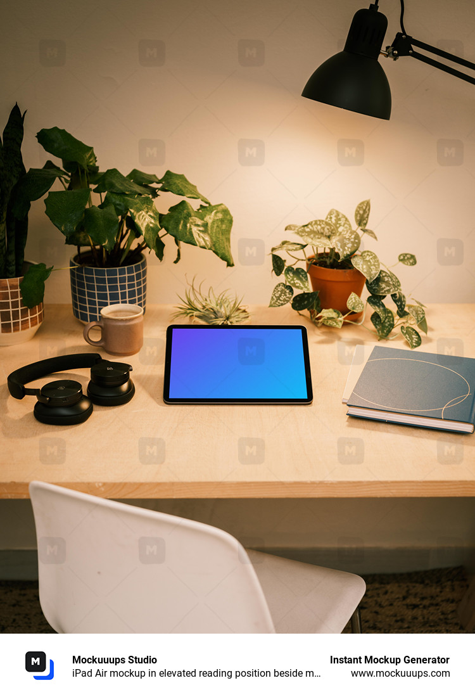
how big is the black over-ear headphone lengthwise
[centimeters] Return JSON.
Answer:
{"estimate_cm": 20}
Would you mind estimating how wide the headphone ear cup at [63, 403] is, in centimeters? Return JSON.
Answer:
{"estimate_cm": 9}
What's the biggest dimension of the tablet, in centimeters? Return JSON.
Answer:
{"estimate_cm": 25}
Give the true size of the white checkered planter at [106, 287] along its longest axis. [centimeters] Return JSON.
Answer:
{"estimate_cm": 15}
